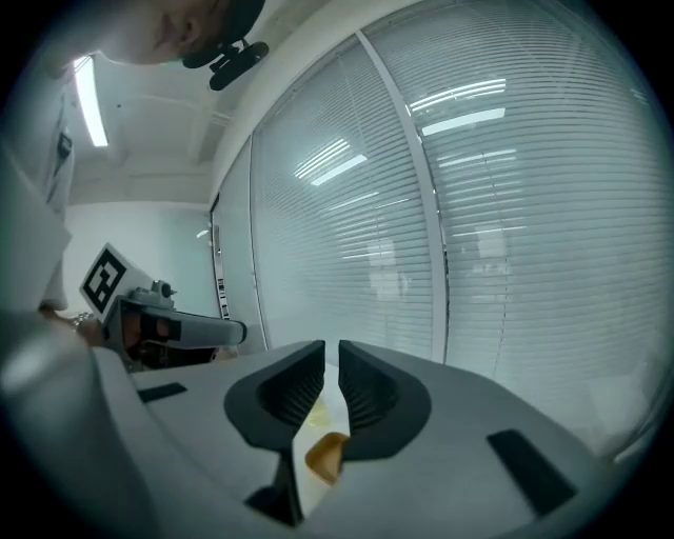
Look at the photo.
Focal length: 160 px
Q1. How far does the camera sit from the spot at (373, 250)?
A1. About 50 centimetres.

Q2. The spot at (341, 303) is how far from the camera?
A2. The depth is 60 centimetres.

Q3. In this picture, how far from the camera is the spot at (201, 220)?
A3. Depth: 219 centimetres.

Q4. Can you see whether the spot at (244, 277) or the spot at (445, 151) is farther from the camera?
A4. It would be the spot at (244, 277).

